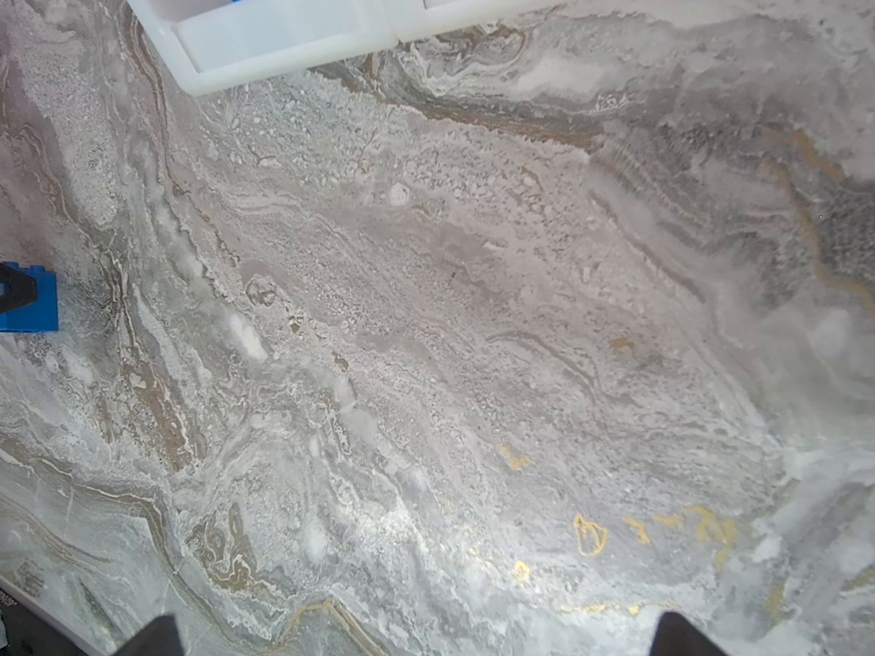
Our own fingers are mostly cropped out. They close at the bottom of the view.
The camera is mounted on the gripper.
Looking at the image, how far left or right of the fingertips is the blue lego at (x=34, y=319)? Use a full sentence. Lining my fingers up with the blue lego at (x=34, y=319) takes a sideways move of 259 mm left.
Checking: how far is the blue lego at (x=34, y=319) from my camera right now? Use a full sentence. The distance between the lens and the blue lego at (x=34, y=319) is 329 mm.
